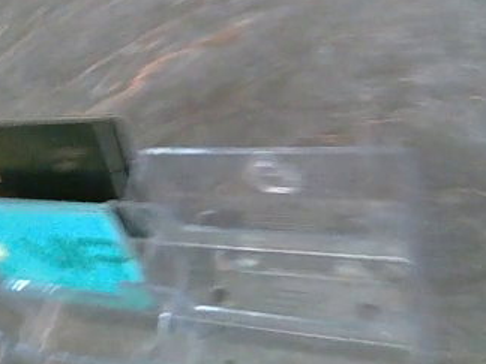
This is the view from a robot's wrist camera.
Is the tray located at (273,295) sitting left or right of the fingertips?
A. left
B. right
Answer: B
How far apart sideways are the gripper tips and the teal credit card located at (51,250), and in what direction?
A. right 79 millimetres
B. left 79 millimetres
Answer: B
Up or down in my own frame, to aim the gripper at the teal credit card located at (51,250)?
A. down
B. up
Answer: A
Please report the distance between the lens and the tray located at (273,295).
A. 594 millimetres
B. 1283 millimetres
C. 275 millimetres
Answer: C
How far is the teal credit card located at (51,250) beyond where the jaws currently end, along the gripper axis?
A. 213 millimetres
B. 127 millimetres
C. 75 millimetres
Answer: B
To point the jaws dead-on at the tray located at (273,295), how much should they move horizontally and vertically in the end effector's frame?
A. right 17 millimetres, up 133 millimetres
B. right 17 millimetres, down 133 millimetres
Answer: B
